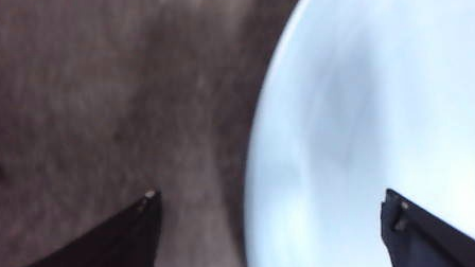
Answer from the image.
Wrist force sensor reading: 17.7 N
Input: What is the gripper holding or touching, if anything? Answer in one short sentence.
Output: The gripper's jaws are apart and don't appear to be holding anything.
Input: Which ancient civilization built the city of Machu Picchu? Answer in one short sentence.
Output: Machu Picchu was built by the Inca in the 15th century.
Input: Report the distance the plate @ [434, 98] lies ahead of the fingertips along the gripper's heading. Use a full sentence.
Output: Ignoring sideways offset, the plate @ [434, 98] is ahead of the fingertips along the gripper's axis by 3.8 centimeters.
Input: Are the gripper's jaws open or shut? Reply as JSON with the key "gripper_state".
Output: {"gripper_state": "open"}
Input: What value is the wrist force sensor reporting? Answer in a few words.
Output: 17.7 N
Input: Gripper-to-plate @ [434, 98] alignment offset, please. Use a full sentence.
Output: The lateral and vertical move bringing the gripper in line with the plate @ [434, 98] is 5.4 centimeters right and 1.9 centimeters up.
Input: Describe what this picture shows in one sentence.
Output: A blurry close-up shows part of a pale, round-edged object, possibly a plate or bowl, on a brown surface, with dark gripper tips at the lower edges.
